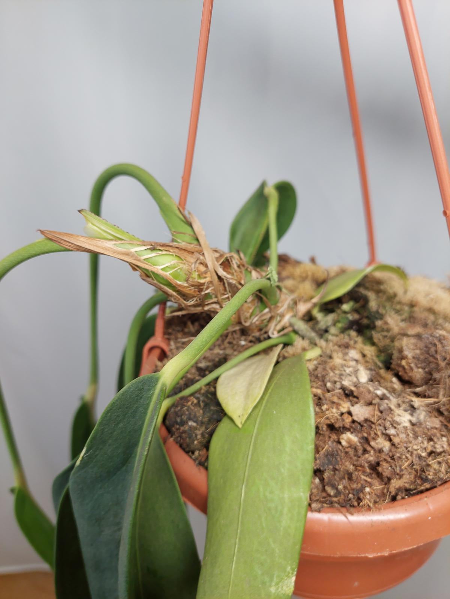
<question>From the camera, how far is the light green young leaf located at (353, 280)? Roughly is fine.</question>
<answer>315 mm</answer>
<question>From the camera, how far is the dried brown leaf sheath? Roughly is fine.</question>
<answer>273 mm</answer>
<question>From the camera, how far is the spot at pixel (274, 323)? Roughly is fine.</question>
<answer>314 mm</answer>
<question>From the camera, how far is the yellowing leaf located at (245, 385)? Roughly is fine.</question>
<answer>265 mm</answer>
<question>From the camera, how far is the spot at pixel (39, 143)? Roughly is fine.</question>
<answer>447 mm</answer>
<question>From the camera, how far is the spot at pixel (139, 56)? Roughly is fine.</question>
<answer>432 mm</answer>
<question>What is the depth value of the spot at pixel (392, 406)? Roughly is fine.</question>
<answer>262 mm</answer>
